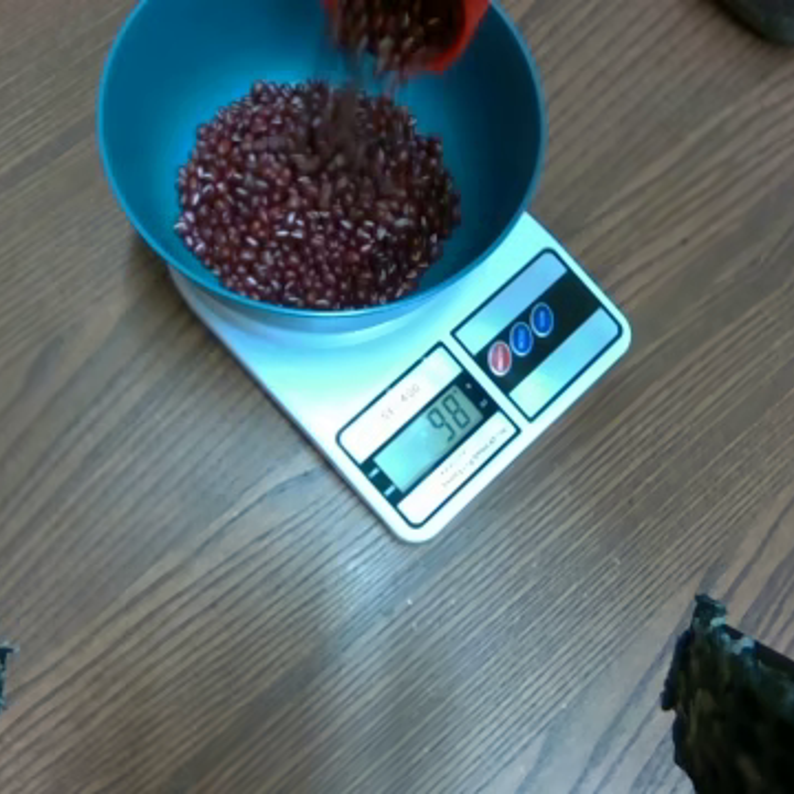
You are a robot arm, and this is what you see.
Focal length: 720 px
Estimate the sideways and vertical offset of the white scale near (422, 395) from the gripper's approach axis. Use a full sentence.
The in-plane displacement from the gripper axis to the white scale near (422, 395) amounts to 3.7cm to the right and 6.9cm down.
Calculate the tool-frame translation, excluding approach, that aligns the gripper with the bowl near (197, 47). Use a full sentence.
In the gripper's frame, pointing the fingers straight at the bowl near (197, 47) calls for a shift of 6.1cm to the left and 7.3cm up.
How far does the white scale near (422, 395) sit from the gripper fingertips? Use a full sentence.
The gap between the jaw tips and the white scale near (422, 395) is about 23.5cm.
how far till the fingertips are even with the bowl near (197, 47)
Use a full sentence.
The forward offset of the bowl near (197, 47) from the gripper's fingertips along the gripper's axis is 26.8cm.
